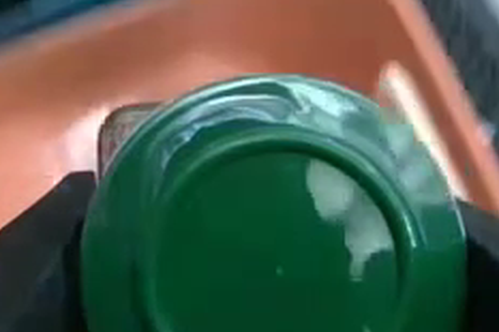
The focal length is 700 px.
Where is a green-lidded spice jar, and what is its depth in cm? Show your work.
Position in the image: (275, 230)
Opposite edges: (82, 270), (463, 270)
Apparent size = 463 - 82 = 381 px
Physical size ~ 4.4 cm
Distance = focal length * physical size / apparent size = 700 * 4.4 / 381 = 8.1 cm
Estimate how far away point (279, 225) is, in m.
0.077
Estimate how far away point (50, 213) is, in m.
0.090
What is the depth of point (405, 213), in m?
0.078
